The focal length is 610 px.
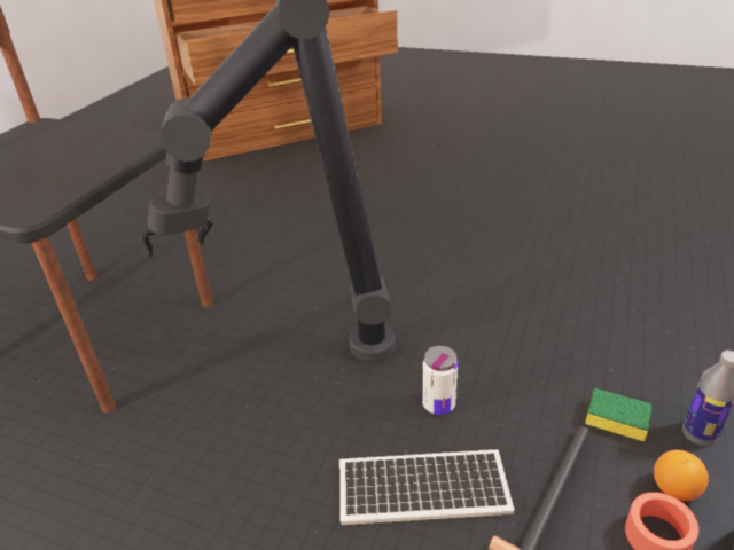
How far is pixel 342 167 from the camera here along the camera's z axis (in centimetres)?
113.2

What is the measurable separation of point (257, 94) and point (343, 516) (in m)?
1.668

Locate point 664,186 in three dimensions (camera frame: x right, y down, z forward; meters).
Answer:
(0.982, -0.293, 2.023)

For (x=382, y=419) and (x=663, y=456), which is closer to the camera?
(x=663, y=456)

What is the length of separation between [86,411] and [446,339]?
811 mm

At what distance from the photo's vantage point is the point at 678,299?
1.537 meters

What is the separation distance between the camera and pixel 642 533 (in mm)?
981

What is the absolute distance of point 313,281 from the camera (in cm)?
166.5

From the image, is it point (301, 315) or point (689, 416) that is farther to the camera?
point (301, 315)

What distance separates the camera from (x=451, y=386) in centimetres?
121.8

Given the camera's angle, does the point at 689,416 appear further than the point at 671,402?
No

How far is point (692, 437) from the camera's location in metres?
1.178

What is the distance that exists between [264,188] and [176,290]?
1.980 ft

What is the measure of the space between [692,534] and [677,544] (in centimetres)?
3.5

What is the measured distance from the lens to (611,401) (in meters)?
1.225

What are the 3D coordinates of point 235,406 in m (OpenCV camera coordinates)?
(-0.279, 0.279, 1.305)

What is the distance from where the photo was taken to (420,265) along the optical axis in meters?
1.706
